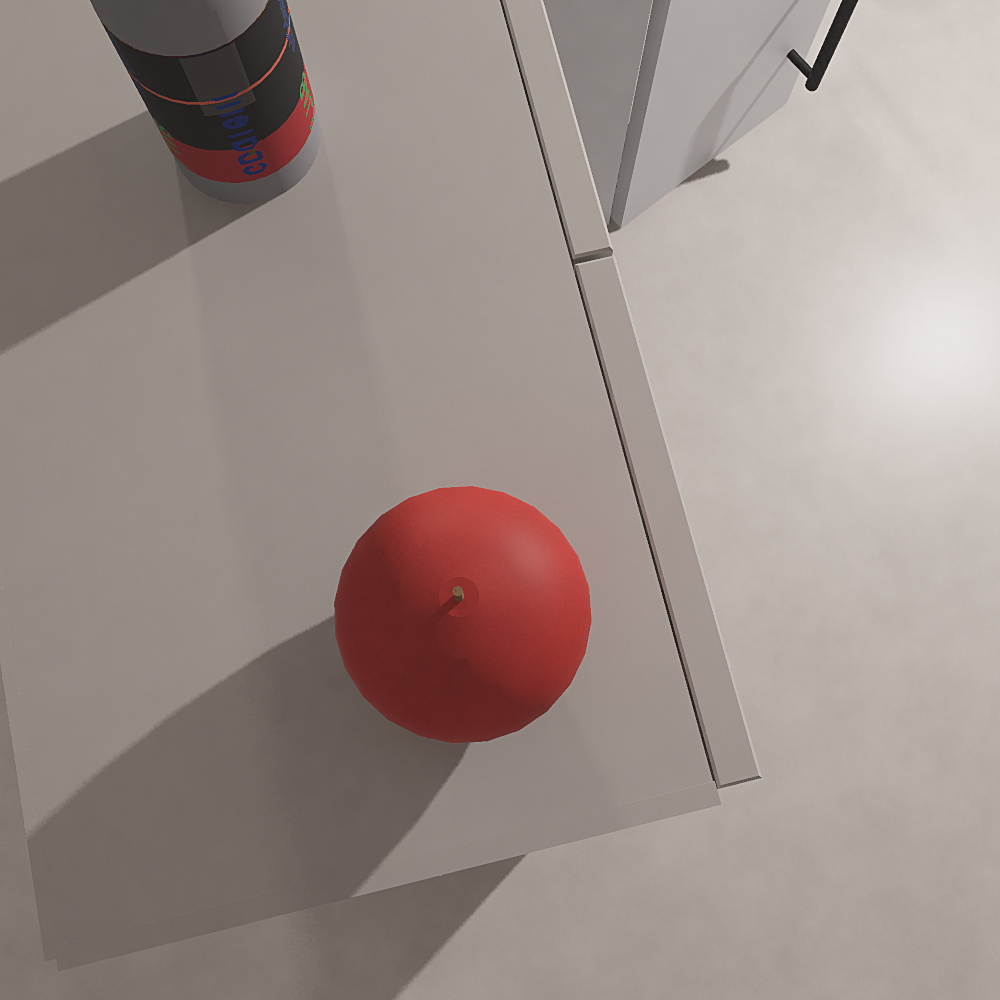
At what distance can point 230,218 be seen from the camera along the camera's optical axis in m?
0.404

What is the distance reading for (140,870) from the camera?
35.8 cm

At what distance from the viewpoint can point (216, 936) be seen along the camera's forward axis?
3.061 feet

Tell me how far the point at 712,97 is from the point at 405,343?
640 millimetres

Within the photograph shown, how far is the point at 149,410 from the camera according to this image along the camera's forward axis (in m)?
0.390

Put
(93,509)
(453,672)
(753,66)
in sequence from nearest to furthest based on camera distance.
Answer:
(453,672), (93,509), (753,66)

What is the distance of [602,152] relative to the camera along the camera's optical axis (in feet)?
3.088

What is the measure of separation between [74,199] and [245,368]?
0.085 metres

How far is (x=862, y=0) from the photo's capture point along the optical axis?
1.113 meters

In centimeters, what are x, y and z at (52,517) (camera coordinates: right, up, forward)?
(-14.2, -0.6, 38.2)

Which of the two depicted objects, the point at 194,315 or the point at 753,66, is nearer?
the point at 194,315

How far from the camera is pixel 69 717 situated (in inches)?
14.50

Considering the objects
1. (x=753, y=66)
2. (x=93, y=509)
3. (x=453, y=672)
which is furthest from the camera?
(x=753, y=66)

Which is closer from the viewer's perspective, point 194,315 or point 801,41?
point 194,315

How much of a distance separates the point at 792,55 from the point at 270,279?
71.7 centimetres

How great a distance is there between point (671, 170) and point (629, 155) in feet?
0.295

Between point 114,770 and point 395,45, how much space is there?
260mm

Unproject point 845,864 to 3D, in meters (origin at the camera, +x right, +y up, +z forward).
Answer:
(0.272, -0.287, 0.944)

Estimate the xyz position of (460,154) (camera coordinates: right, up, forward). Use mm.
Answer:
(-13, 118, 410)

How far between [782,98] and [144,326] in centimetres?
82.3

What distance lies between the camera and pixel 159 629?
0.374m

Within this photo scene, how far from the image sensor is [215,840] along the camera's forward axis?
0.360 m
